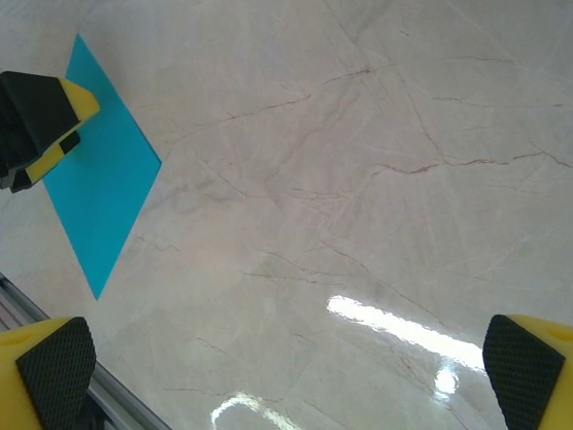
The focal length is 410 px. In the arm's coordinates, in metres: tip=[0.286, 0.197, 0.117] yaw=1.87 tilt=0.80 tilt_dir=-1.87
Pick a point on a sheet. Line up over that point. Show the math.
Sheet: at (102, 194)
Going straight down, the gripper lands at: (449, 254)
Error right in the picture ~ -0.321 m
Error up in the picture ~ 0.015 m
Picture right, in the arm's axes = (cos(yaw), sin(yaw)) = (cos(1.87), sin(1.87)) = (-0.295, 0.956)
Picture up, in the arm's axes = (-sin(yaw), cos(yaw)) = (-0.956, -0.295)
Move = error right * picture right + error up * picture up = -0.321 * (-0.295, 0.956) + 0.015 * (-0.956, -0.295) = (0.080, -0.311) m
Goal = tip + move = (0.286, 0.197) + (0.080, -0.311) = (0.366, -0.114) m
Distance to move = sqrt(0.080**2 + (-0.311)**2) = 0.321 m
Already lined up (within 0.02 m)? 0.321 >= 0.02, so no
